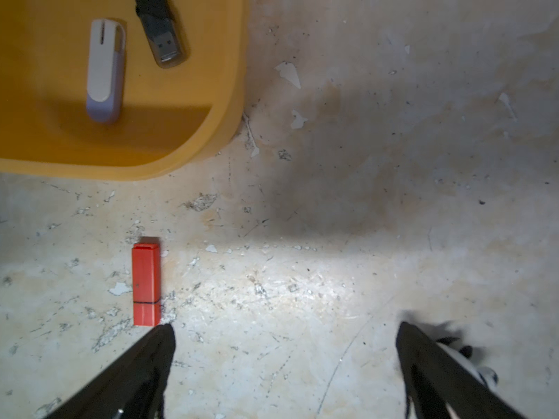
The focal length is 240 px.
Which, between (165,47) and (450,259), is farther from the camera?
(450,259)

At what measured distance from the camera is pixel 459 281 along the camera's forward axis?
0.167 m

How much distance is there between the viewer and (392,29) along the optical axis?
5.92 inches

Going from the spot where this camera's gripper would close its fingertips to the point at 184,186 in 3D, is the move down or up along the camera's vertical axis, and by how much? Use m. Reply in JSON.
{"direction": "up", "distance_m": 0.064}

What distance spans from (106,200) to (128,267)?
1.85 inches

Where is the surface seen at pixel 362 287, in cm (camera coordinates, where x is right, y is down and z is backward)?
(5.9, 5.2, -16.8)

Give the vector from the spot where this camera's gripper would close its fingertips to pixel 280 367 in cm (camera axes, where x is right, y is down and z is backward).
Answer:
(0.2, 6.0, -8.0)

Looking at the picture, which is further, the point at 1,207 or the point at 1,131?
the point at 1,207

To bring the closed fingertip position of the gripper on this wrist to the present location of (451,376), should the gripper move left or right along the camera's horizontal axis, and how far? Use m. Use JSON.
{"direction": "right", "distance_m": 0.050}

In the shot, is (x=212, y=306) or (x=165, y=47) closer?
(x=165, y=47)

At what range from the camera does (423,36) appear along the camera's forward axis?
151mm

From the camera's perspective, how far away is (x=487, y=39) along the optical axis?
5.93 inches

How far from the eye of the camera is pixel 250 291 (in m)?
0.170

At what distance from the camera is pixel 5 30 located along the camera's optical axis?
13.5 cm

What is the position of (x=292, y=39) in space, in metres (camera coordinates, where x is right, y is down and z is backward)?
(0.008, -0.103, -0.151)

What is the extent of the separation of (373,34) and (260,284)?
17.2 centimetres

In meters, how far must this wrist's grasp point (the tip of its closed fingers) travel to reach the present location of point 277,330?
0.084

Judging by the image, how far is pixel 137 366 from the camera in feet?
0.264

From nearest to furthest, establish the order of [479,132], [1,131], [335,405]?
[1,131]
[479,132]
[335,405]

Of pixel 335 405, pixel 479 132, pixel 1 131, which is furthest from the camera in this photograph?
pixel 335 405

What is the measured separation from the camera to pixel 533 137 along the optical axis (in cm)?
15.7

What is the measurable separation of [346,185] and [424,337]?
0.097m

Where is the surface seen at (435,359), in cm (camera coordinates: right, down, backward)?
(4.9, 4.4, -7.5)

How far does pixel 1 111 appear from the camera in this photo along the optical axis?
13.0cm

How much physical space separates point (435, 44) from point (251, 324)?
0.215 meters

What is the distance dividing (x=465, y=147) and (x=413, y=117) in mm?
40

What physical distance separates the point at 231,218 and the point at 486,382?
193mm
